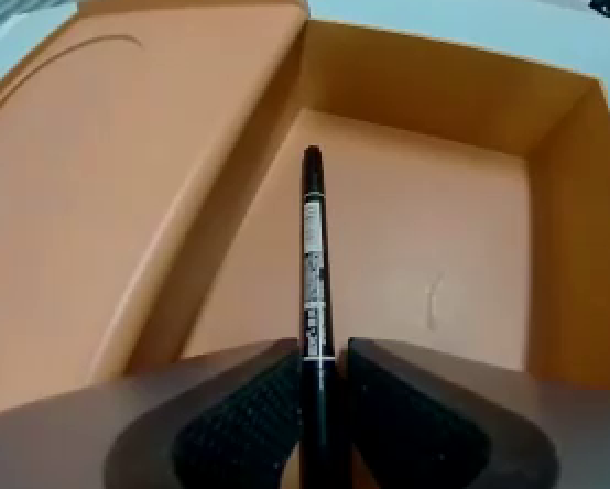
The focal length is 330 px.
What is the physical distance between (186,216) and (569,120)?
0.16 m

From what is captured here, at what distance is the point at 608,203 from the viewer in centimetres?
8.8

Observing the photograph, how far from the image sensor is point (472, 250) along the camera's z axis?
0.435 ft

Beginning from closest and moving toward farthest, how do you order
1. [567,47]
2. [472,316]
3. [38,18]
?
[472,316]
[567,47]
[38,18]

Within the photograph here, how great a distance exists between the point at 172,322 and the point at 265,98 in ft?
0.26

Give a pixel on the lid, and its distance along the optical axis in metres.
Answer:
(40, 234), 0.083 metres

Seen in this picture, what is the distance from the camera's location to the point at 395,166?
0.15m

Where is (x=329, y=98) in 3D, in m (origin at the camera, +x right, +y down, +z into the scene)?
(0.012, -0.073, 0.155)

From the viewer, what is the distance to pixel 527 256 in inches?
5.05

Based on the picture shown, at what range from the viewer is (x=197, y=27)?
0.12 m

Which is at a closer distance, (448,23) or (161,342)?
(161,342)

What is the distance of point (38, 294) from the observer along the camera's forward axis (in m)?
0.08

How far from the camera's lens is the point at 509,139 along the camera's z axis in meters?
0.14

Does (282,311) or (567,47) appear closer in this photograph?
(282,311)

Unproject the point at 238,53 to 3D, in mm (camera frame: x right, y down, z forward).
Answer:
(-25, -68, 106)

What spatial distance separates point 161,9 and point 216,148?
105 mm

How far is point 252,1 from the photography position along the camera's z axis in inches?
4.66

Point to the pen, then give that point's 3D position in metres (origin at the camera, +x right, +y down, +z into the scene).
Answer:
[309, 252], at (0.002, 0.003, 0.130)

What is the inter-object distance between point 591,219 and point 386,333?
8.7 cm
